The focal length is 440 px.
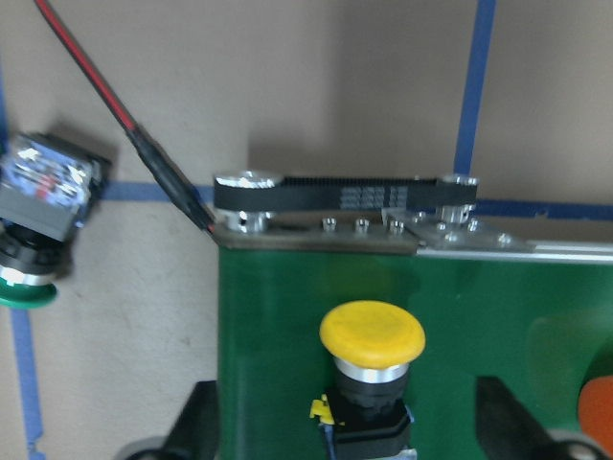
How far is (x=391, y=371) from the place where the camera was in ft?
0.568

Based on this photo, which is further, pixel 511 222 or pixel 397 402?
pixel 511 222

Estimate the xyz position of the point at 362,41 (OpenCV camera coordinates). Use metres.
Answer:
(0.027, -0.096, 0.224)

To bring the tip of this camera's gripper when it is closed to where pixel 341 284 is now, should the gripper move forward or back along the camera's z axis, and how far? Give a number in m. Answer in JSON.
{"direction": "forward", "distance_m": 0.020}

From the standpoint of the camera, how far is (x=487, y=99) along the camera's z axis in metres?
0.240

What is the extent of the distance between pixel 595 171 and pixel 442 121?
0.100m

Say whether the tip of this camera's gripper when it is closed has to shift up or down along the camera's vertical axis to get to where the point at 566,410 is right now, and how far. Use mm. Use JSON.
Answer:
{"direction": "down", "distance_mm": 29}

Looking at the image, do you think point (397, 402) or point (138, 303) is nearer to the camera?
point (397, 402)

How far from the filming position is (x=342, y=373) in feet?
0.582

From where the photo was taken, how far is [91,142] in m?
0.223

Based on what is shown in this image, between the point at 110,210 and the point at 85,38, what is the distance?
83 mm

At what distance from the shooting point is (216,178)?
0.170m

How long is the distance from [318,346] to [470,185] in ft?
0.338

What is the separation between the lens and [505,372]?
20.3cm

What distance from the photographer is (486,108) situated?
241 millimetres

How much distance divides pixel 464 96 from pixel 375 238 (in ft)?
0.360

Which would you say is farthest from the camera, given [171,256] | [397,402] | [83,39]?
[171,256]

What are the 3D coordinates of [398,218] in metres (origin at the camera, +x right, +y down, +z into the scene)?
(0.040, -0.006, 0.199)

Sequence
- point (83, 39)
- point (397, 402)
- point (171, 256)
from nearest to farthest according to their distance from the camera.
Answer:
point (397, 402) < point (83, 39) < point (171, 256)

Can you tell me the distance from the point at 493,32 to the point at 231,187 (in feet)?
0.545

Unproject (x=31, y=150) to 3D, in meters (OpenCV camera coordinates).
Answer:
(-0.123, -0.036, 0.196)

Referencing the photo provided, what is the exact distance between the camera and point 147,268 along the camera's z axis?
0.797 ft

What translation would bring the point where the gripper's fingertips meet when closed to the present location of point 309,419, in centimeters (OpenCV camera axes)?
(-1.2, 2.5, 3.5)

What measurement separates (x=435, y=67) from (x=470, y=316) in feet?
0.423

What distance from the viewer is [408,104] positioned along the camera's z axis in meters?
0.236

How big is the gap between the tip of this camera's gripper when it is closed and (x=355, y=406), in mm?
26

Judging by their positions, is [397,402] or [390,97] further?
[390,97]
